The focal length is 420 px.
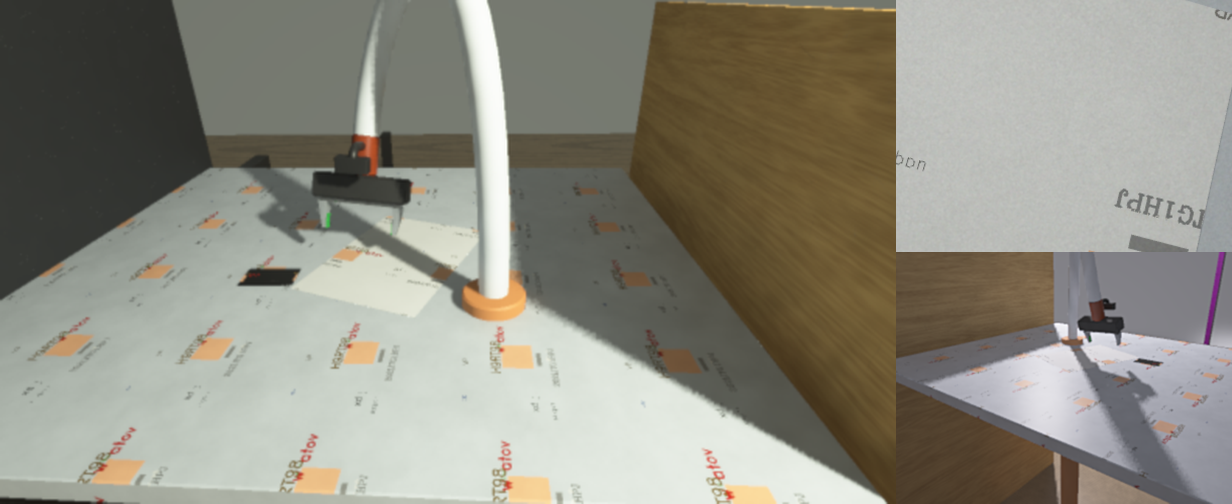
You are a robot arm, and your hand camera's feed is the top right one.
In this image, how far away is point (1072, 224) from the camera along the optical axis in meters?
0.155

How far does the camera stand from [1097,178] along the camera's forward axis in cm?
15.9

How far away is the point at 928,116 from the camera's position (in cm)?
15.7

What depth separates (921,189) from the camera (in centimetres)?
15.2

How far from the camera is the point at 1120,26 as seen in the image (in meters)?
0.171
